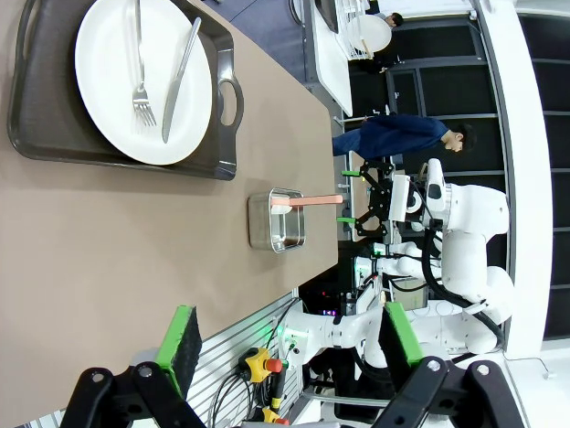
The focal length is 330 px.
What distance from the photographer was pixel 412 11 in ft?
13.003

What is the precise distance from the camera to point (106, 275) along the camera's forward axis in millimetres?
342

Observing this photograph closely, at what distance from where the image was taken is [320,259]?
3.440 feet

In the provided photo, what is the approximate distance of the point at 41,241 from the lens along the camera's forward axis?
26.7 cm

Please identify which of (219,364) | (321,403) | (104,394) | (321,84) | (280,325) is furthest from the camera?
(321,403)

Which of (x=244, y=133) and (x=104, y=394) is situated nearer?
(x=104, y=394)

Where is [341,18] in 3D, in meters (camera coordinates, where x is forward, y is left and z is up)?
(1.619, -0.312, 1.090)

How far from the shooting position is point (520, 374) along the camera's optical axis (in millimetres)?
3008

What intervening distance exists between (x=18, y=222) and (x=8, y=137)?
0.083 m

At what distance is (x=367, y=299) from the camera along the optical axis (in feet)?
7.889

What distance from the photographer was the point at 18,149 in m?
0.236

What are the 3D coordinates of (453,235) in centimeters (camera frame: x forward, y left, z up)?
(57.2, -31.8, -4.0)

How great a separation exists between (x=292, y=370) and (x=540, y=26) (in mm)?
5227

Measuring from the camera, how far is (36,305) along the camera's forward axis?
25.3 centimetres

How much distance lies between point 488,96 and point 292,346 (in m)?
4.390

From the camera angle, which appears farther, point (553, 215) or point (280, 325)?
point (553, 215)

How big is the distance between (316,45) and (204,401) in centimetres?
127.1

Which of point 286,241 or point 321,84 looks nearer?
point 286,241

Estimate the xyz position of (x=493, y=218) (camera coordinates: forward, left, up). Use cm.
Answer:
(52.0, -37.8, -0.6)

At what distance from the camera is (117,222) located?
0.363m

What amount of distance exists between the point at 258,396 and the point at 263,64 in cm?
92.4

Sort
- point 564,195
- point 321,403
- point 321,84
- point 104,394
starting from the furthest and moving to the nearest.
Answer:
point 564,195, point 321,403, point 321,84, point 104,394

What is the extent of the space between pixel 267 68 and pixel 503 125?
4104mm
